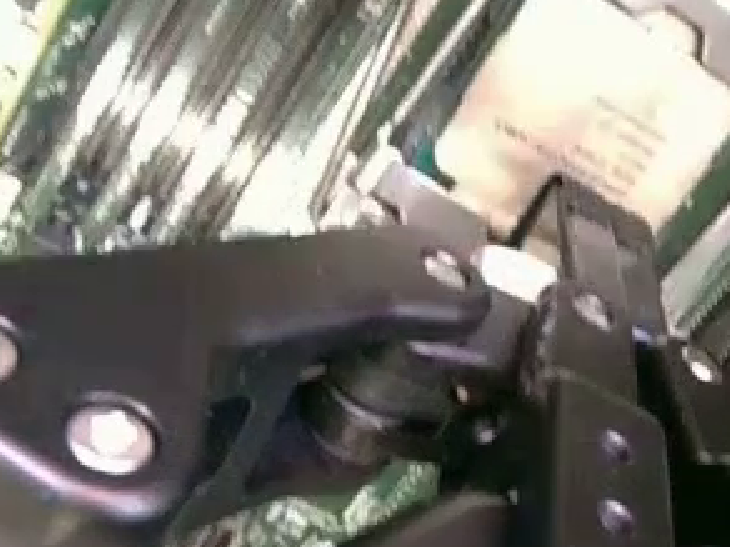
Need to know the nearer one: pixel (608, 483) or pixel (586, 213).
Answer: pixel (608, 483)
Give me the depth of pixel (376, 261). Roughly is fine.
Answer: 11 centimetres
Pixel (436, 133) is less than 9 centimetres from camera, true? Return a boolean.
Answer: false
